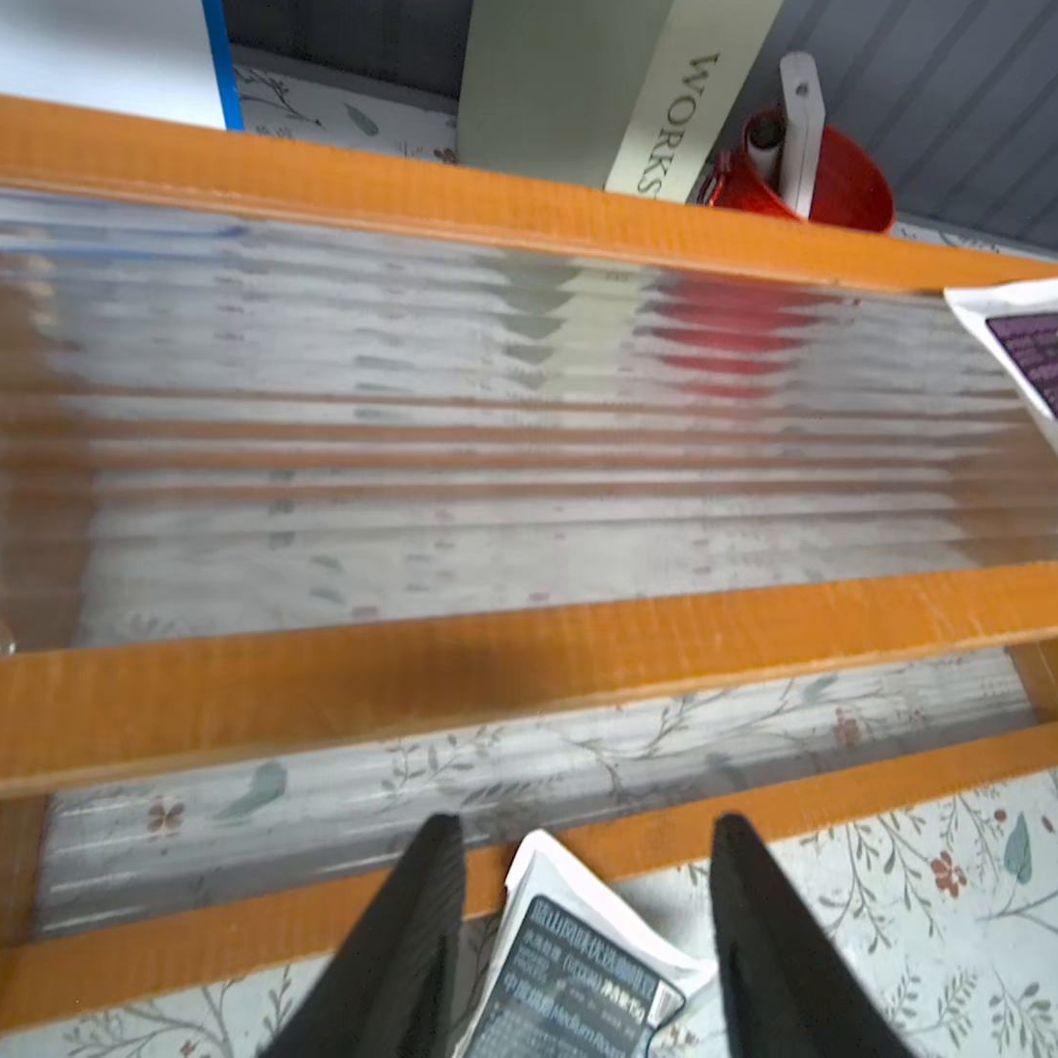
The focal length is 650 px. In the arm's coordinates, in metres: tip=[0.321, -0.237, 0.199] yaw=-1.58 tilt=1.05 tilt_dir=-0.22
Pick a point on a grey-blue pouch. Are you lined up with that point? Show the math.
Grey-blue pouch: at (570, 993)
Where the gripper would land if it went straight down: (525, 854)
Gap right in the picture ≈ 0.051 m
Gap up in the picture ≈ -0.032 m
Picture right, in the arm's axes = (cos(yaw), sin(yaw)) = (cos(-1.58), sin(-1.58)) = (-0.009, -1.000)
Picture up, in the arm's axes = (-sin(yaw), cos(yaw)) = (1.000, -0.009)
Move = gap right · picture right + gap up · picture up = 0.051 · (-0.009, -1.000) + (-0.032) · (1.000, -0.009) = (-0.032, -0.051) m
Goal = tip + move = (0.321, -0.237) + (-0.032, -0.051) = (0.289, -0.288) m
Distance to move = √((-0.032)² + (-0.051)²) = 0.060 m
Lined up (within 0.02 m)? 0.060 ≥ 0.02, so no
